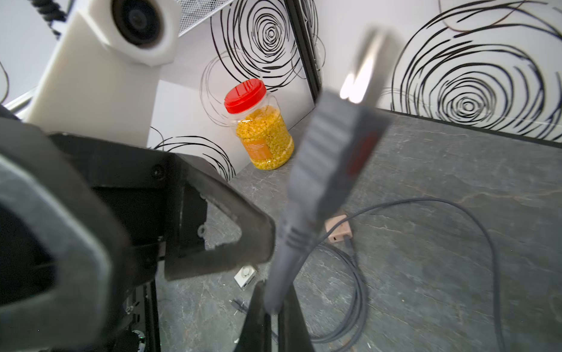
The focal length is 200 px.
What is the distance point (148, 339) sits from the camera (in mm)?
375

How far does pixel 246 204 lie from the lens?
0.084m

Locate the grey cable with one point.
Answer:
(284,246)

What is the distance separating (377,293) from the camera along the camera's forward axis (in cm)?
29.7

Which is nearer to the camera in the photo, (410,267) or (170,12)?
(170,12)

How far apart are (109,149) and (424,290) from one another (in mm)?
368

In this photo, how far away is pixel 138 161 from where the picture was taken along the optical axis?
0.102 m

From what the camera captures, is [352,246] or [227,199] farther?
[352,246]

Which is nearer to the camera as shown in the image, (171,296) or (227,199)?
(227,199)

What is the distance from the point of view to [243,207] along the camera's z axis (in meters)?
0.084

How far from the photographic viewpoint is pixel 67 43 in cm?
8.0

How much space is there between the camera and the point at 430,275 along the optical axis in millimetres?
288

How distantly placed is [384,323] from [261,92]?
1.482 ft

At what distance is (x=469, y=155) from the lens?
380mm

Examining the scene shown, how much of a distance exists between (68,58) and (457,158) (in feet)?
1.690

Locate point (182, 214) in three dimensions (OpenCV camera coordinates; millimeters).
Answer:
(-54, 20, 109)

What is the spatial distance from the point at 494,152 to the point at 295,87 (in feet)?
1.762

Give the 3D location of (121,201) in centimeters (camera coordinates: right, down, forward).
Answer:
(-8.1, 1.2, 9.9)
